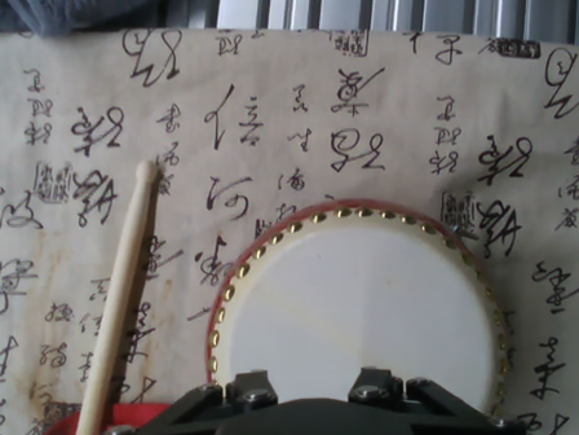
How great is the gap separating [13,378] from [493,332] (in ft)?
1.12

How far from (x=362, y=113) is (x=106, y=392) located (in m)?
0.27

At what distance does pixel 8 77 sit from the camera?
0.45 metres

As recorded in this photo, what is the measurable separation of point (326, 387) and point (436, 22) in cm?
29.2

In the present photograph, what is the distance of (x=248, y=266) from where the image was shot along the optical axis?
0.33m

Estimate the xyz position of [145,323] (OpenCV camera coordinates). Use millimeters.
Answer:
(-106, 78, 438)

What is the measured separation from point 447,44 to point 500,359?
0.23 metres

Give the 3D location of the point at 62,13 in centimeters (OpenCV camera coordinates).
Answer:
(-15.6, -14.0, 41.4)

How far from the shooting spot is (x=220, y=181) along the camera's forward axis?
44.0 cm

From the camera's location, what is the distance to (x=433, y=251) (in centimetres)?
31.4

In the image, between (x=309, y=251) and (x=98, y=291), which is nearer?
(x=309, y=251)

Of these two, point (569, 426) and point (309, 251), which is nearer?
point (309, 251)

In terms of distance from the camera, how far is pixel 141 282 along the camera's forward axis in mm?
441

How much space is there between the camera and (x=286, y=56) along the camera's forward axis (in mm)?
430

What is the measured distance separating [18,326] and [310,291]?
25.0 centimetres

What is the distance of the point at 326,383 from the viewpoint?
310 millimetres

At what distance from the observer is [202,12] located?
0.46 m

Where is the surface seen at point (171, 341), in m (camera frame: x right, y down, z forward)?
(-0.087, 0.091, 0.436)

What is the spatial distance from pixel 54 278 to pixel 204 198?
12.5 centimetres

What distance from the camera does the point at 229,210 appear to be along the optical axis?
0.44m

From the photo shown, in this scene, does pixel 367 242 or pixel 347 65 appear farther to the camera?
pixel 347 65
